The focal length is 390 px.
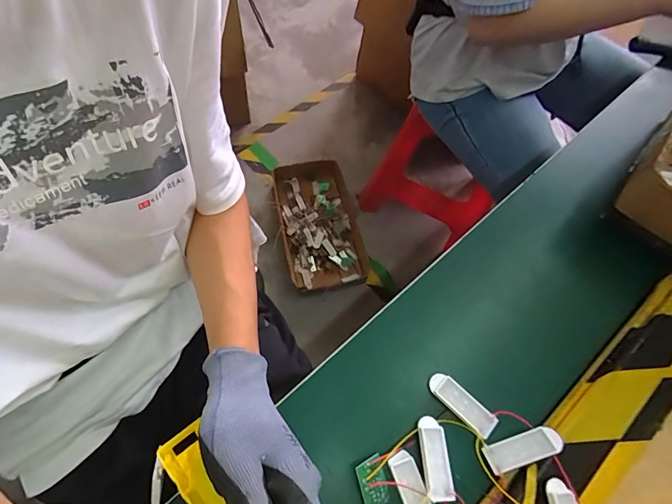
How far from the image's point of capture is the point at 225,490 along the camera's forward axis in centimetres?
23.1

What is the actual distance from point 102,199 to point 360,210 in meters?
1.07

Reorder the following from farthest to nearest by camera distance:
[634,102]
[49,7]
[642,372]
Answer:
[634,102], [642,372], [49,7]

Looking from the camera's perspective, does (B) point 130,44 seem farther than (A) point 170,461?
No

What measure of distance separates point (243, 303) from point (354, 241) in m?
0.90

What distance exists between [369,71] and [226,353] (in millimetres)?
1348

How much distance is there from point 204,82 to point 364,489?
32.4cm

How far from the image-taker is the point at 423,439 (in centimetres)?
31.7

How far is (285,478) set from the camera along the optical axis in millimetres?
240

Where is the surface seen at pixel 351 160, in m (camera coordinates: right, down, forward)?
(0.049, -0.331, 1.419)

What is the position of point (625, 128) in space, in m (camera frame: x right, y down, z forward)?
(0.387, -0.167, 0.572)

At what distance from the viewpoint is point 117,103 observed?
233 millimetres

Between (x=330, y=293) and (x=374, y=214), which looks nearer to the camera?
(x=330, y=293)

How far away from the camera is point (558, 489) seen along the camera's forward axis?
11.99 inches

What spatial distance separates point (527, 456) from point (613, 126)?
1.690 feet

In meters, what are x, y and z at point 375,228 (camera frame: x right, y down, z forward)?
(0.125, -0.080, 1.335)

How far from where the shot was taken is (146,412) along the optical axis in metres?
0.39

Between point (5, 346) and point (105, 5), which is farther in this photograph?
point (5, 346)

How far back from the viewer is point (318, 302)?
113.3 cm

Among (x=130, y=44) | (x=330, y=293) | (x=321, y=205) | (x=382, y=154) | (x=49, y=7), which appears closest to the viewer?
(x=49, y=7)

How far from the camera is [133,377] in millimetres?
377

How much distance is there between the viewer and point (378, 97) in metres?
1.43

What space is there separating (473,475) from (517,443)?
4.4cm
